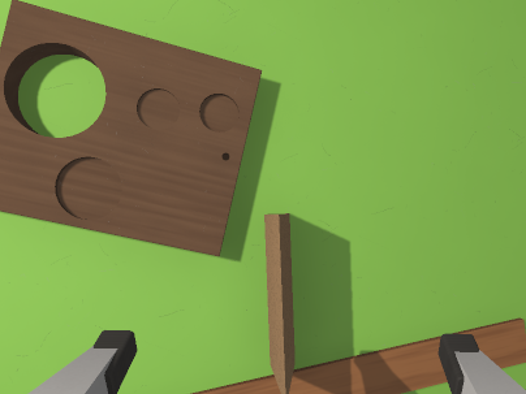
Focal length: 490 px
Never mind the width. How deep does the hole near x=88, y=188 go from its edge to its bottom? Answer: Around 0.4 centimeters
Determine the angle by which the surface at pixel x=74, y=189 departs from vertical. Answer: Around 90 deg
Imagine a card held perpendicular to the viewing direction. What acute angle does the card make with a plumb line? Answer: Around 84 deg
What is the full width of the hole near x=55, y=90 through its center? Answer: Around 5.4 centimeters
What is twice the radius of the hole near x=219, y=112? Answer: Around 2.4 centimeters
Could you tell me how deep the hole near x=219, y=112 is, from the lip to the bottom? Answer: Around 0.4 centimeters
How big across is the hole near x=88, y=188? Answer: Around 3.6 centimeters
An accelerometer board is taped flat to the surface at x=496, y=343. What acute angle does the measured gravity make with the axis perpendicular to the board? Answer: Around 0 deg
